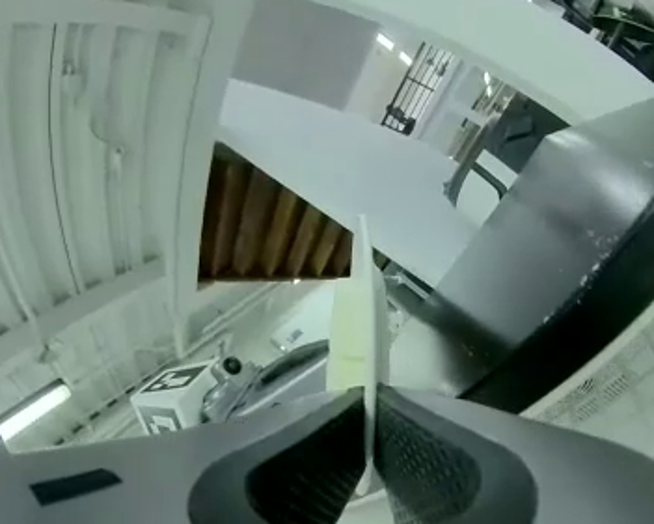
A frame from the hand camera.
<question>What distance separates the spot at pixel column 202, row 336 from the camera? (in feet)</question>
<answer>9.5</answer>
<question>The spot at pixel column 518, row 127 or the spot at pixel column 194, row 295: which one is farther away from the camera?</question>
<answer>spot at pixel column 194, row 295</answer>
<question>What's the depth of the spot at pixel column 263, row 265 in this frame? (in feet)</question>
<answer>8.9</answer>
